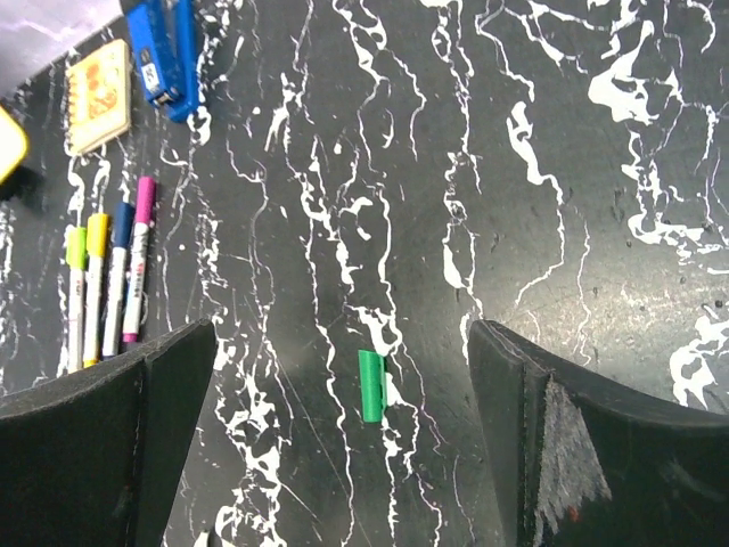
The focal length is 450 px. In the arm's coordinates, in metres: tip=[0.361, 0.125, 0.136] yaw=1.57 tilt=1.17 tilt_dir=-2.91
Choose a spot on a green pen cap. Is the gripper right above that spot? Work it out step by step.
Green pen cap: at (373, 381)
Where the gripper would land: (448, 350)
Gap right in the picture ≈ -0.043 m
Gap up in the picture ≈ -0.017 m
Picture right, in the arm's axes = (cos(yaw), sin(yaw)) = (cos(1.57), sin(1.57)) = (0.001, 1.000)
Picture up, in the arm's axes = (-sin(yaw), cos(yaw)) = (-1.000, 0.001)
Move = gap right × picture right + gap up × picture up = -0.043 × (0.001, 1.000) + (-0.017) × (-1.000, 0.001) = (0.017, -0.043) m
New position = tip + move = (0.361, 0.125) + (0.017, -0.043) = (0.378, 0.082) m
Length of the move = √(0.017² + (-0.043)²) = 0.046 m
Lined up (within 0.02 m)? 0.046 ≥ 0.02, so no
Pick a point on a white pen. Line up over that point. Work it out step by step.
White pen: at (125, 211)
Where the gripper would land: (448, 350)
Gap right in the picture ≈ -0.284 m
Gap up in the picture ≈ 0.130 m
Picture right, in the arm's axes = (cos(yaw), sin(yaw)) = (cos(1.57), sin(1.57)) = (0.001, 1.000)
Picture up, in the arm's axes = (-sin(yaw), cos(yaw)) = (-1.000, 0.001)
Move = gap right × picture right + gap up × picture up = -0.284 × (0.001, 1.000) + 0.130 × (-1.000, 0.001) = (-0.130, -0.284) m
New position = tip + move = (0.361, 0.125) + (-0.130, -0.284) = (0.231, -0.159) m
Length of the move = √((-0.130)² + (-0.284)²) = 0.312 m
Lined up already (within 0.02 m)? 0.312 ≥ 0.02, so no
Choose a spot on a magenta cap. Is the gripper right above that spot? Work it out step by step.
Magenta cap: at (145, 190)
Where the gripper would land: (448, 350)
Gap right in the picture ≈ -0.257 m
Gap up in the picture ≈ 0.143 m
Picture right, in the arm's axes = (cos(yaw), sin(yaw)) = (cos(1.57), sin(1.57)) = (0.001, 1.000)
Picture up, in the arm's axes = (-sin(yaw), cos(yaw)) = (-1.000, 0.001)
Move = gap right × picture right + gap up × picture up = -0.257 × (0.001, 1.000) + 0.143 × (-1.000, 0.001) = (-0.143, -0.257) m
New position = tip + move = (0.361, 0.125) + (-0.143, -0.257) = (0.218, -0.132) m
Length of the move = √((-0.143)² + (-0.257)²) = 0.294 m
Lined up (within 0.02 m)? 0.294 ≥ 0.02, so no
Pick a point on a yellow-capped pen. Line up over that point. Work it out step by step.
Yellow-capped pen: at (97, 233)
Where the gripper would land: (448, 350)
Gap right in the picture ≈ -0.319 m
Gap up in the picture ≈ 0.115 m
Picture right, in the arm's axes = (cos(yaw), sin(yaw)) = (cos(1.57), sin(1.57)) = (0.001, 1.000)
Picture up, in the arm's axes = (-sin(yaw), cos(yaw)) = (-1.000, 0.001)
Move = gap right × picture right + gap up × picture up = -0.319 × (0.001, 1.000) + 0.115 × (-1.000, 0.001) = (-0.115, -0.319) m
New position = tip + move = (0.361, 0.125) + (-0.115, -0.319) = (0.246, -0.194) m
Length of the move = √((-0.115)² + (-0.319)²) = 0.339 m
Lined up already (within 0.02 m)? 0.339 ≥ 0.02, so no
